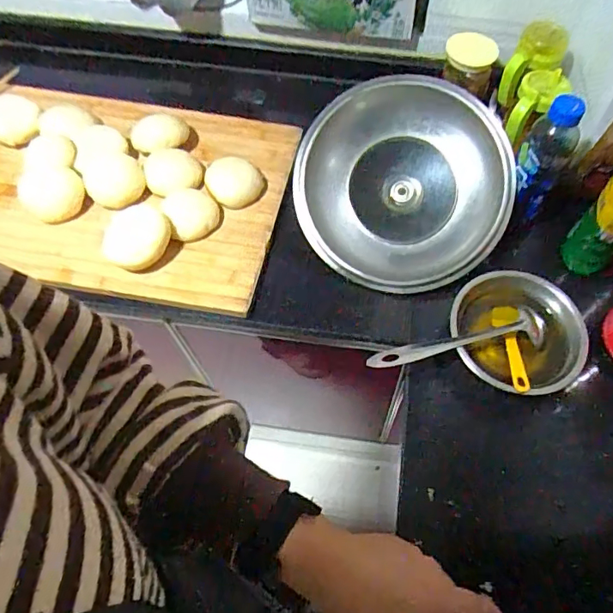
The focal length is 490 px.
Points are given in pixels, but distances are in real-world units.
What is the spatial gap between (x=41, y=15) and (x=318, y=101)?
0.516 metres

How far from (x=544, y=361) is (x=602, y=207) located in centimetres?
20.8

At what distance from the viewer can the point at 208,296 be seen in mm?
674

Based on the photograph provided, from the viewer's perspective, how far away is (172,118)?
0.791 metres

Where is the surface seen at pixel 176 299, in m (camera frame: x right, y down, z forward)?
(-0.170, -0.010, 0.676)

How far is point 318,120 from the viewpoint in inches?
27.73

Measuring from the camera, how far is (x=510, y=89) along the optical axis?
74.1 centimetres

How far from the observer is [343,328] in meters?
0.660

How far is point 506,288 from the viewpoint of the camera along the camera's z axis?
2.048 feet

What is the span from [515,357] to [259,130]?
0.526 meters

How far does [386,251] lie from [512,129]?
243 millimetres

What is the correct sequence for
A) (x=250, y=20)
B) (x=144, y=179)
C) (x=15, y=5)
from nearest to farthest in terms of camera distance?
(x=144, y=179)
(x=250, y=20)
(x=15, y=5)

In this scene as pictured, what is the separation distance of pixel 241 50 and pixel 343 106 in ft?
0.991

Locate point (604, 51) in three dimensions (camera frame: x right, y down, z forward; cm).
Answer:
(62.4, -53.3, 97.8)

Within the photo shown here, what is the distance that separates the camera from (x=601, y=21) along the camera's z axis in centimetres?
90.1

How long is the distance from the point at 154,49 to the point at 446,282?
681 millimetres

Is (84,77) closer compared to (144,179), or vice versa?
(144,179)

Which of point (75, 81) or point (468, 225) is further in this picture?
point (75, 81)

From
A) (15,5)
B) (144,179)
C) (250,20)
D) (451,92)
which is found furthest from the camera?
(15,5)

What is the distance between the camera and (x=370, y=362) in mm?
561

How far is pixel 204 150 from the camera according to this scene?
0.789m

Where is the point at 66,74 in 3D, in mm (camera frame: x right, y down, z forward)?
(-469, -458, 1023)
